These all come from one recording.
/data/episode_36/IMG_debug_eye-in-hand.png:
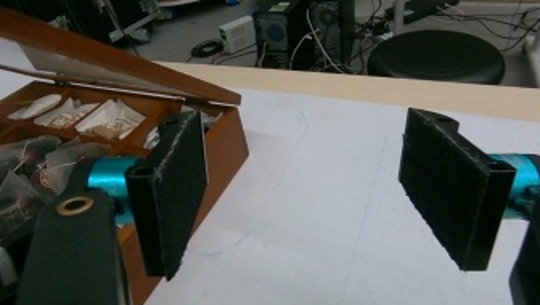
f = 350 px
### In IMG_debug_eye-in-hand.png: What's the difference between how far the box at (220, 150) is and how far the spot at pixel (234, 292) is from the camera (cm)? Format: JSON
{"result_cm": 5.2}

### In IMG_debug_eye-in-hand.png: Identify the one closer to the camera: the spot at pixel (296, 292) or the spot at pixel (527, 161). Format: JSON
{"result": "spot at pixel (527, 161)"}

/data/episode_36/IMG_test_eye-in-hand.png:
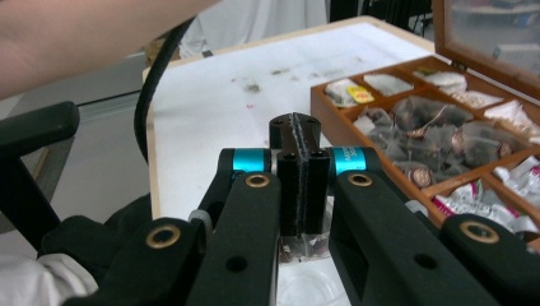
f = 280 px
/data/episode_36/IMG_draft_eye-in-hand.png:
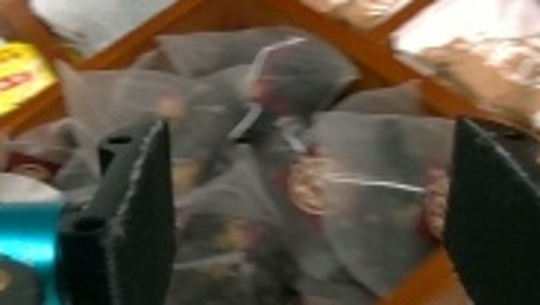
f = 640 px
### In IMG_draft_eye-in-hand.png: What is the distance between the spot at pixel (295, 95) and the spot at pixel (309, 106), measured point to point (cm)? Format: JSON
{"result_cm": 0.6}

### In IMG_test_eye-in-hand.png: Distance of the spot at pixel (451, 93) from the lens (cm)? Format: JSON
{"result_cm": 32.6}

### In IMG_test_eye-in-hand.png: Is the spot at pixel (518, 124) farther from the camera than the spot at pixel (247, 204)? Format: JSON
{"result": true}

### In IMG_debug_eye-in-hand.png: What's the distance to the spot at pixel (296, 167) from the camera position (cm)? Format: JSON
{"result_cm": 28.9}

